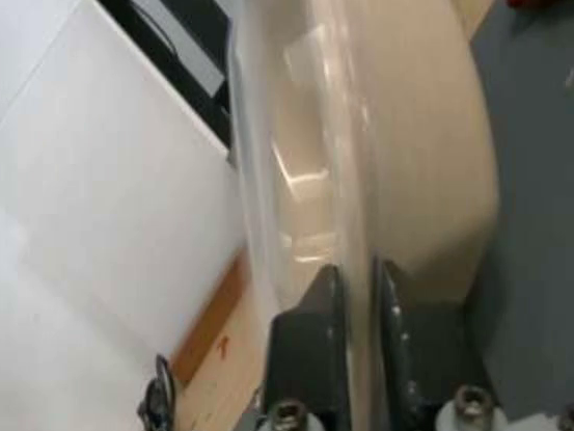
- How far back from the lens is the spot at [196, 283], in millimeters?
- 479mm, roughly.
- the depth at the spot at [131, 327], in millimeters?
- About 476mm from the camera.
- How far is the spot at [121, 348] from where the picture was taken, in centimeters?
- Its depth is about 48.9cm.
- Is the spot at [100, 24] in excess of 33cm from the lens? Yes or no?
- Yes
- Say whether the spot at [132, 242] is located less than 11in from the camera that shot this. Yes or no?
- No
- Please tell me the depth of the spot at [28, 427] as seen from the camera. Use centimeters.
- It's 48.5cm away.
